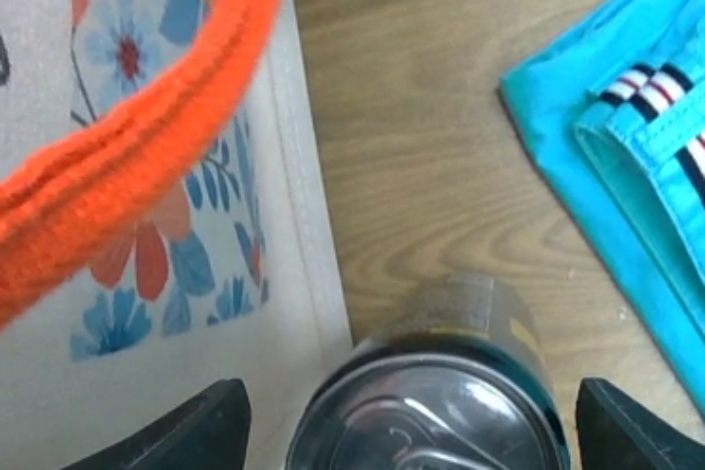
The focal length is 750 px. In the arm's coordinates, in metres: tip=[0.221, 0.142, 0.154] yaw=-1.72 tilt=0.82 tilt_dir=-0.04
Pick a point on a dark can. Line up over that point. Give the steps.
Dark can: pixel (427, 459)
Spot straight below the gripper: (408, 400)
Gap right in the image ≈ 0.005 m
Gap up in the image ≈ -0.010 m
Image right, in the arm's axes = (cos(yaw), sin(yaw)) = (cos(-1.72), sin(-1.72)) = (-0.149, -0.989)
Image up, in the arm's axes = (-sin(yaw), cos(yaw)) = (0.989, -0.149)
Move = gap right × image right + gap up × image up = 0.005 × (-0.149, -0.989) + (-0.010) × (0.989, -0.149) = (-0.011, -0.003) m
Goal = tip + move = (0.221, 0.142) + (-0.011, -0.003) = (0.210, 0.139) m
Distance to move = √((-0.011)² + (-0.003)²) = 0.011 m
Lined up before moving (within 0.02 m)? 0.011 < 0.02, so yes
